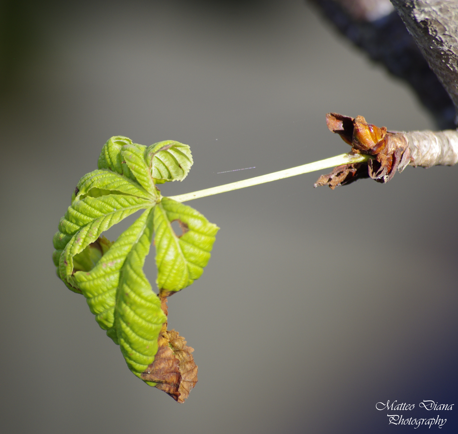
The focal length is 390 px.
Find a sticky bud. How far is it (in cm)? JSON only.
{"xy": [368, 136], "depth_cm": 14.8}
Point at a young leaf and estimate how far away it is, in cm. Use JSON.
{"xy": [138, 303], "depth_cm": 13.0}
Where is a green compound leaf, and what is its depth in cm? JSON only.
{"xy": [129, 253], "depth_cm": 13.6}
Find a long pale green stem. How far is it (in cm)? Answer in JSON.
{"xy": [274, 175], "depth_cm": 13.9}
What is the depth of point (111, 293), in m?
0.14
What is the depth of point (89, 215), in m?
0.14
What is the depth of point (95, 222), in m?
0.14
